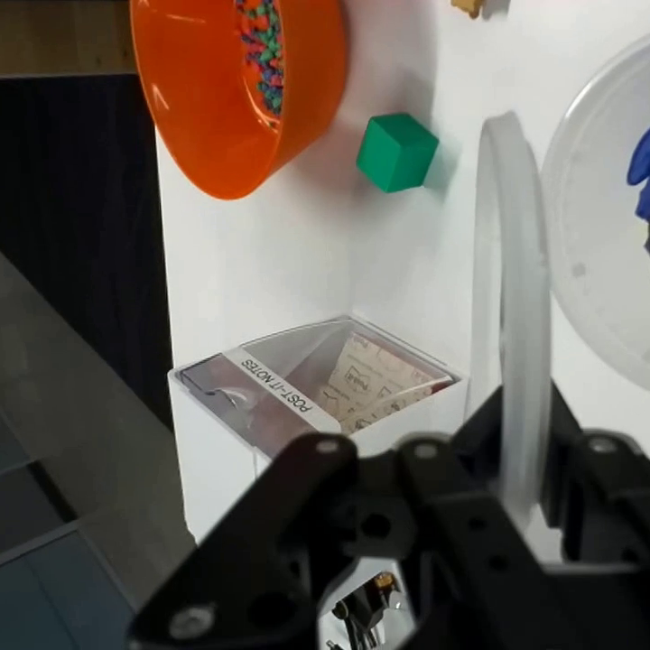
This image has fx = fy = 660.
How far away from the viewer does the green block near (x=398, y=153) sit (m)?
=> about 0.346 metres
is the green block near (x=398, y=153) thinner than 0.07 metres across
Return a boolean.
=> true
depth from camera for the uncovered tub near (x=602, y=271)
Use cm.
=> about 23.6 centimetres
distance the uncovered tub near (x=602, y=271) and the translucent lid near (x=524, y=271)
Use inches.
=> about 4.5 inches
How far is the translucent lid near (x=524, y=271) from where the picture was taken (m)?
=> about 0.132 metres
